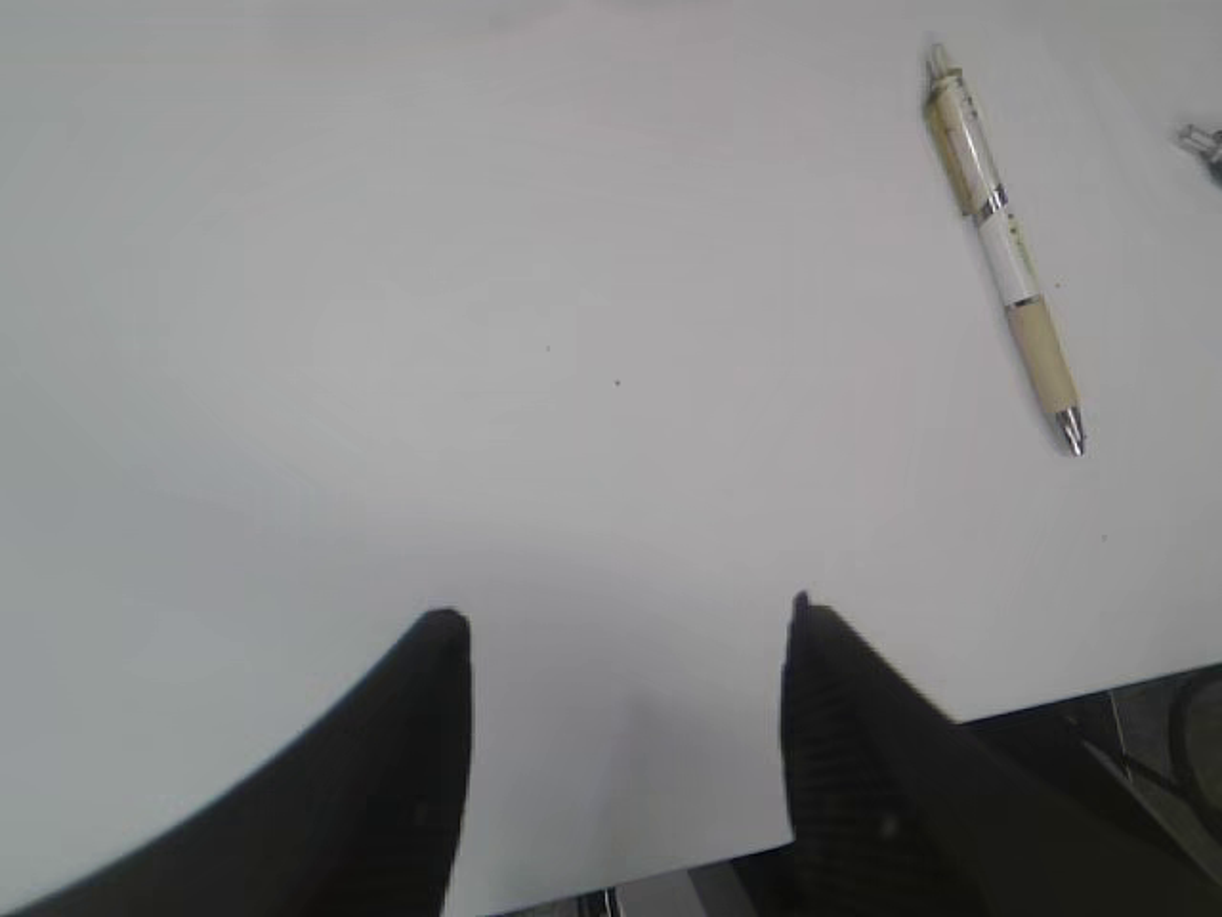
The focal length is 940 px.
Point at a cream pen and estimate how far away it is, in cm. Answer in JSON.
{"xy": [1003, 249], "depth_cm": 32.0}
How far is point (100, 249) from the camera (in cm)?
30.2
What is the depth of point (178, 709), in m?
0.292
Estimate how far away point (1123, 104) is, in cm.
33.8
